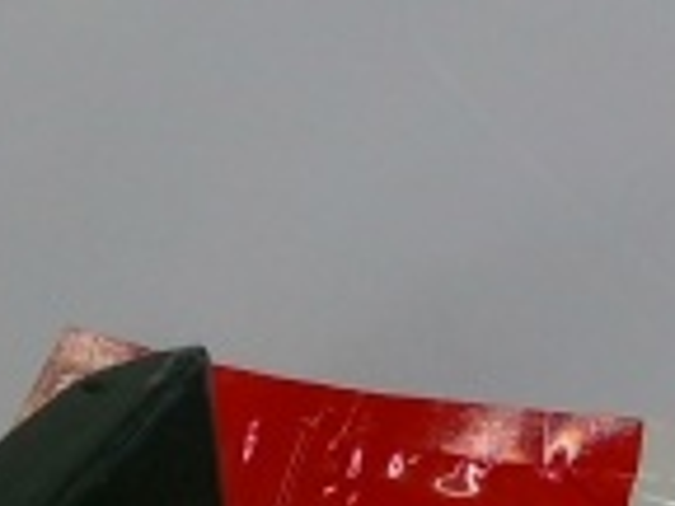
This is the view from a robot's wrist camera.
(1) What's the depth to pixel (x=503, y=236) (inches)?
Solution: 7.9
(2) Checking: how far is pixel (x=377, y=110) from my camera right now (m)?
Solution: 0.240
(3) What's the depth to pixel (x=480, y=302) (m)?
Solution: 0.192
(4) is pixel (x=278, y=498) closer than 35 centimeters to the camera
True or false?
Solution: true
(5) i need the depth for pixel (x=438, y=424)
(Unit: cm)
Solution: 17.1
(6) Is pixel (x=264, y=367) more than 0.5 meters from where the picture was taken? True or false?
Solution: false
